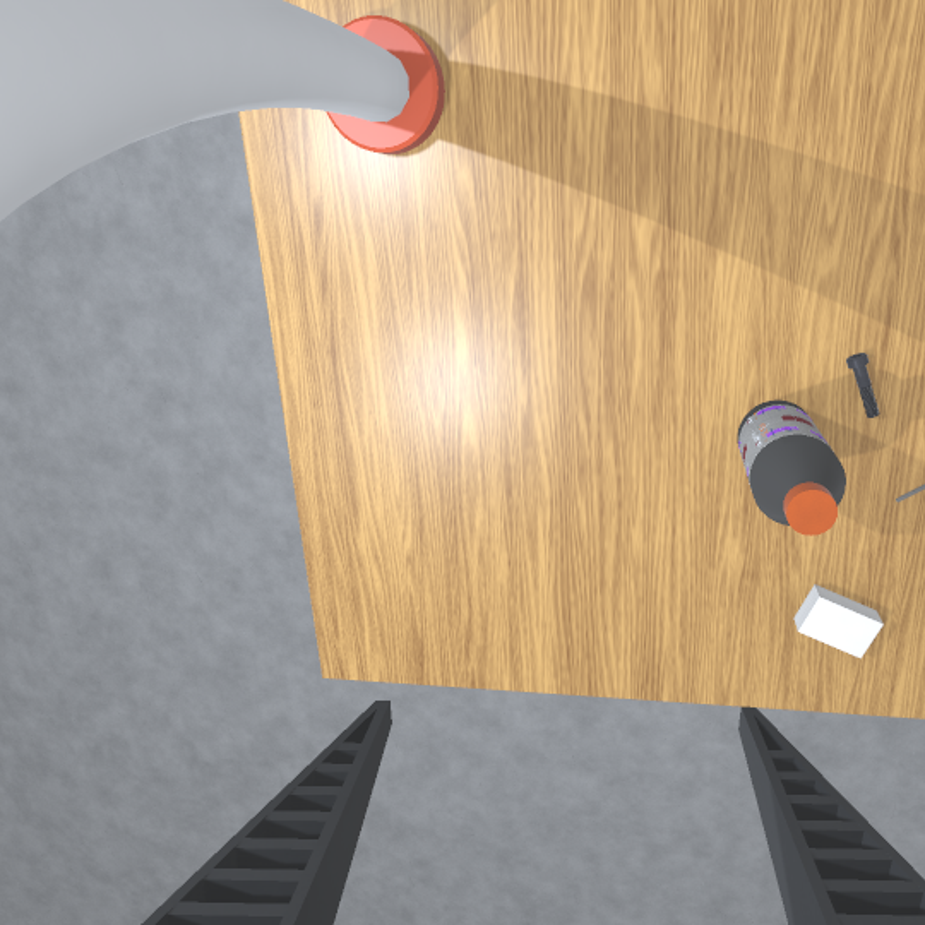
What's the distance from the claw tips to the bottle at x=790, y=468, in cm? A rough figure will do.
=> 34 cm.
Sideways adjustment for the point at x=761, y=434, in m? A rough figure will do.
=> Right 0.14 m.
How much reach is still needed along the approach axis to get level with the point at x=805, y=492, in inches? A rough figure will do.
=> 11 in.
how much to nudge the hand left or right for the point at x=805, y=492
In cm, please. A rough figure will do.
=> Right 14 cm.
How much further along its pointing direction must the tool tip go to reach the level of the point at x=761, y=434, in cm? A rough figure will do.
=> 36 cm.
